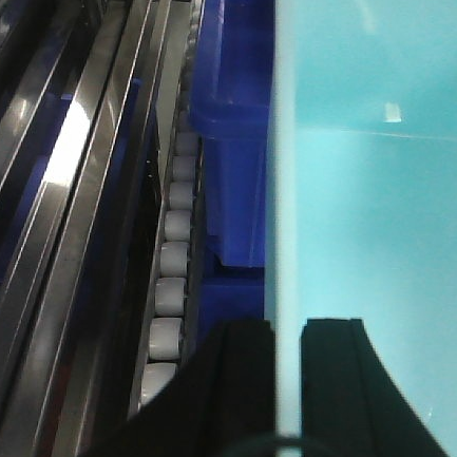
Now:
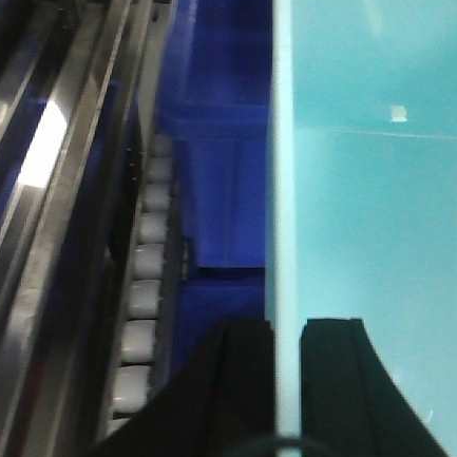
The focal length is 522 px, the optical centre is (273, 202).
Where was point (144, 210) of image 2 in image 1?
[168, 208]
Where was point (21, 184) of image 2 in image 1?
[47, 181]
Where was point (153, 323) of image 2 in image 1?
[178, 321]
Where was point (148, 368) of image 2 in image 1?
[173, 366]
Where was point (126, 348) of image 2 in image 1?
[152, 345]
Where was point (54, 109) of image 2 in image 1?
[77, 106]
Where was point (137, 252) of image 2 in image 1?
[162, 250]
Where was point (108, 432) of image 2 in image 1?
hidden
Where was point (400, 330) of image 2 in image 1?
[442, 335]
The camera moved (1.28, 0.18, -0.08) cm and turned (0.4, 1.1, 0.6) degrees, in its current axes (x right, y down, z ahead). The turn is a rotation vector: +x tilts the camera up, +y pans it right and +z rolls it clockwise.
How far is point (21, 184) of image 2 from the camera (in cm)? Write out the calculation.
Match in image 1: (47, 181)
Lens distortion: small
Without the rotation = (47, 181) rotated by (-0.4, -1.1, -0.6) degrees = (35, 187)
Shift in x = 35 - 21 = 14 px
Pixels from centre = 35 - 273 = -238 px
Depth = (focal length × move right - pixels from centre × move ahead) / shift = (522 × 1.28 - (-238) × (-0.08)) / 14 = (668.16 - 19.04) / 14 = 649.12 / 14 = 46.4 cm
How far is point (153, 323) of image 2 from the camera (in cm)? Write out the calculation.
Match in image 1: (178, 321)
Lens distortion: small
Without the rotation = (178, 321) rotated by (-0.4, -1.1, -0.6) degrees = (169, 326)
Shift in x = 169 - 153 = 16 px
Pixels from centre = 169 - 273 = -104 px
Depth = (focal length × move right - pixels from centre × move ahead) / shift = (522 × 1.28 - (-104) × (-0.08)) / 16 = (668.16 - 8.32) / 16 = 659.84 / 16 = 41.2 cm
